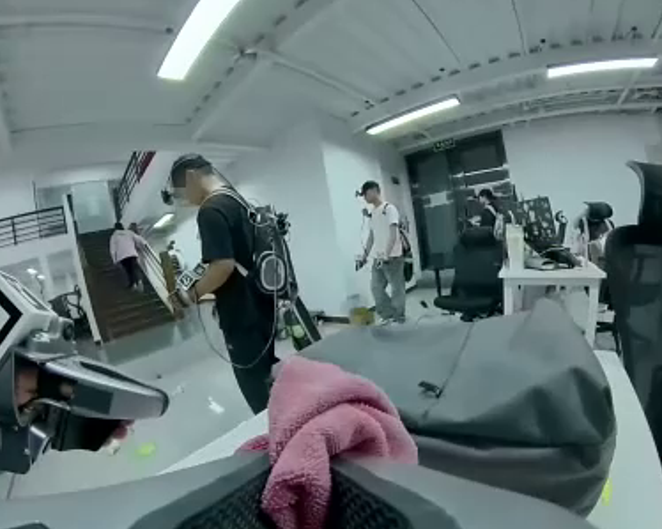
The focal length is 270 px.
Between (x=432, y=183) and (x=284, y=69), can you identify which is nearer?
(x=284, y=69)

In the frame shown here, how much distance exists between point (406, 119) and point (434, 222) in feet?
8.109

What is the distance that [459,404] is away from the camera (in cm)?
21.9

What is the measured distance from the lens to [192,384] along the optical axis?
7.104ft

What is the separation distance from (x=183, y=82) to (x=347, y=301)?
3156 millimetres

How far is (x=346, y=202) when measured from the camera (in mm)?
3758

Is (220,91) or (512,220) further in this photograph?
(220,91)

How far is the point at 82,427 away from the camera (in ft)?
0.450

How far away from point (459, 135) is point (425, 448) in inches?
208.33

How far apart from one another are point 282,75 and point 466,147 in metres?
3.579

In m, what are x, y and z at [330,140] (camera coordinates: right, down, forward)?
(0.010, -1.712, 3.659)

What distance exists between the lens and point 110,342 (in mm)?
3587

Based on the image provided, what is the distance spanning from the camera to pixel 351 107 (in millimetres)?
3638

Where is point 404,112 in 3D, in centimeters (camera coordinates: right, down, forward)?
(91.7, -188.8, 319.0)

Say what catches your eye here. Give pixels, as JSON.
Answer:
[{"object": "cloth", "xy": [319, 443]}, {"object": "backpack", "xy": [515, 390]}]

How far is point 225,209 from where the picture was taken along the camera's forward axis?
1.094 metres

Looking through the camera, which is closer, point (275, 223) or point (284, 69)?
point (275, 223)

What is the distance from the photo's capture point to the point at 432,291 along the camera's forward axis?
4.622 meters
